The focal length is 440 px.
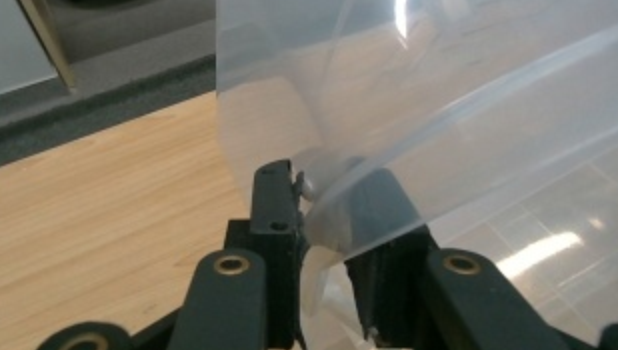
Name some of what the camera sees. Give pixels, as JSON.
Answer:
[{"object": "clear tier", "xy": [451, 103]}]

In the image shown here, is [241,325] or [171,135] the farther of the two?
[171,135]

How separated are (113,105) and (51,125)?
0.622 feet

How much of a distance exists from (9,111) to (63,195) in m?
1.152

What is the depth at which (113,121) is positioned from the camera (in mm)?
1260

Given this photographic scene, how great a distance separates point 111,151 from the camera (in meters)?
0.415

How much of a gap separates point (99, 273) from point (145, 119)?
177mm

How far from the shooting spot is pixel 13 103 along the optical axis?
125.9 centimetres

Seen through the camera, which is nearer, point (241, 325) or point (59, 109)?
point (241, 325)

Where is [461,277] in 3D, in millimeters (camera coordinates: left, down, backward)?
(-24, 16, -71)

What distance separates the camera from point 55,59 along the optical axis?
4.107 feet

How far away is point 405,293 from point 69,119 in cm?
141.1

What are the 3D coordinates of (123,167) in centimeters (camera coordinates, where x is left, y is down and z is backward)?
(17.9, -0.8, -40.3)

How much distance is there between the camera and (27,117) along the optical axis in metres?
1.263

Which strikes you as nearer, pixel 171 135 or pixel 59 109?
pixel 171 135

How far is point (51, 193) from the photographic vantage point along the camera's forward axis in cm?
38.2

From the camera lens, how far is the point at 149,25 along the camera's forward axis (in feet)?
5.153

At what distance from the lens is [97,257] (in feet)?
1.127
